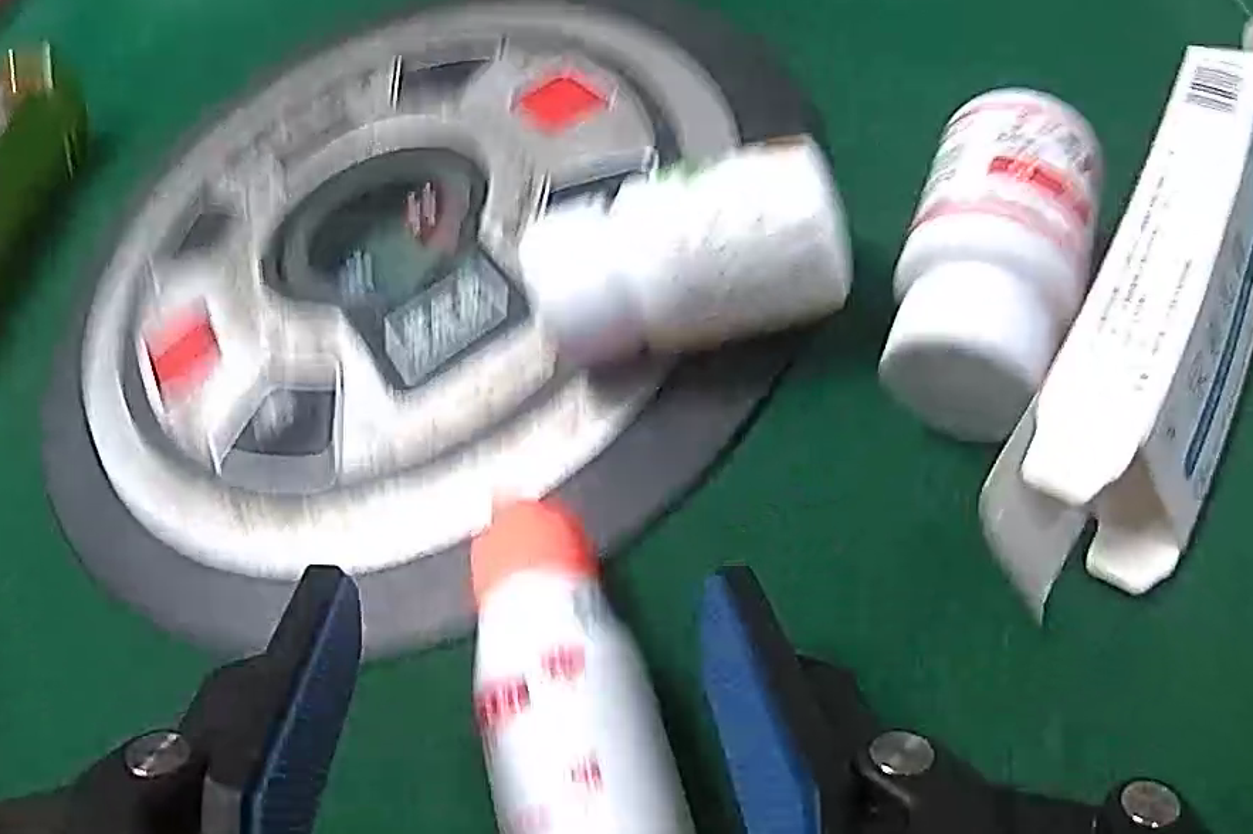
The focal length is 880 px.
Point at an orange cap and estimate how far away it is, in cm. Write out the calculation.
Position in the image: (527, 534)
Opposite edges: (472, 559), (583, 529)
Size in pixels = √((583 − 472)² + (559 − 529)²) = 115 px
Actual size ≈ 1.9 cm
Depth = focal length × actual size ÷ size in pixels = 880 × 1.9 ÷ 115 = 14.5 cm
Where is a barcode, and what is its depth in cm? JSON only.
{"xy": [1213, 85], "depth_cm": 13.5}
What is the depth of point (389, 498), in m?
0.17
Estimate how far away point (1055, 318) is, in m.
0.12
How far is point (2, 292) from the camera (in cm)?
28.0
